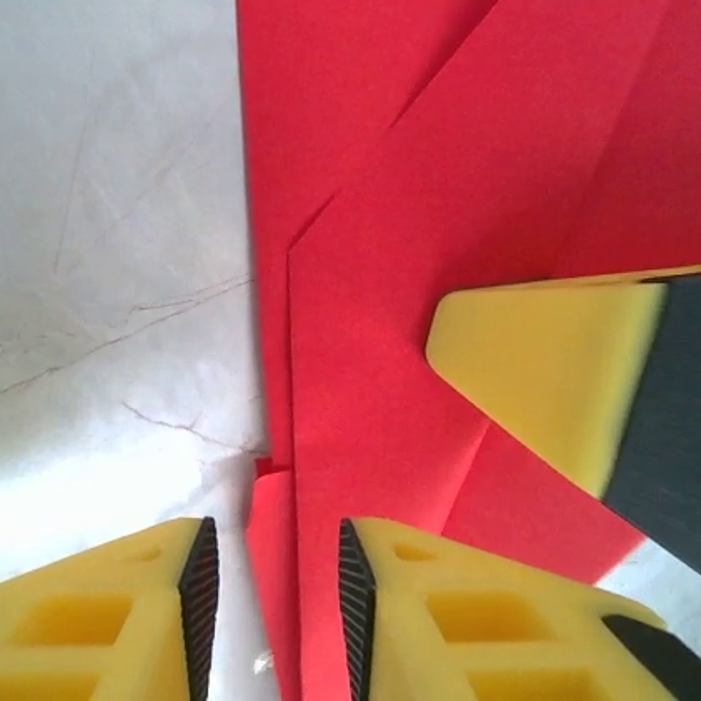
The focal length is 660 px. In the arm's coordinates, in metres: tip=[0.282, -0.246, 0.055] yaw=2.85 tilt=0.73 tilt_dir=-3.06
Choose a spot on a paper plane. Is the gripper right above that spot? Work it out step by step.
Paper plane: pixel (448, 185)
Spot straight below the gripper: (144, 461)
Offset right in the picture ≈ 0.059 m
Offset up in the picture ≈ 0.049 m
Picture right, in the arm's axes = (cos(yaw), sin(yaw)) = (cos(2.85), sin(2.85)) = (-0.958, 0.287)
Picture up, in the arm's axes = (-sin(yaw), cos(yaw)) = (-0.287, -0.958)
Move = offset right * picture right + offset up * picture up = 0.059 * (-0.958, 0.287) + 0.049 * (-0.287, -0.958) = (-0.071, -0.030) m
Target = tip + move = (0.282, -0.246) + (-0.071, -0.030) = (0.211, -0.276) m
Distance to move = sqrt((-0.071)^2 + (-0.030)^2) = 0.077 m
Lined up (within 0.02 m)? 0.077 >= 0.02, so no
